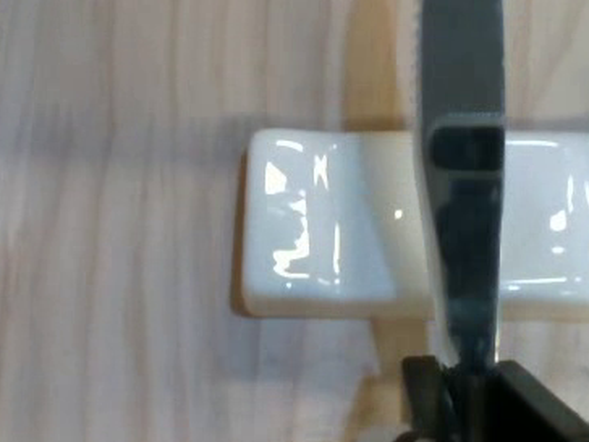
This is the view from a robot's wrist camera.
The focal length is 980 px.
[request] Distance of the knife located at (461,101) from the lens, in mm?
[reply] About 169 millimeters
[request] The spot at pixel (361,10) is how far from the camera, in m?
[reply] About 0.257 meters
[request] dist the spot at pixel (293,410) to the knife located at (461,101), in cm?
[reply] About 9.9 centimeters
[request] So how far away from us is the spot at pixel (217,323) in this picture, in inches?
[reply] About 9.5 inches
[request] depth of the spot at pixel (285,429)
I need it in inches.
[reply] About 9.2 inches
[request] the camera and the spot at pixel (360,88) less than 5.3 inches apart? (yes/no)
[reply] No
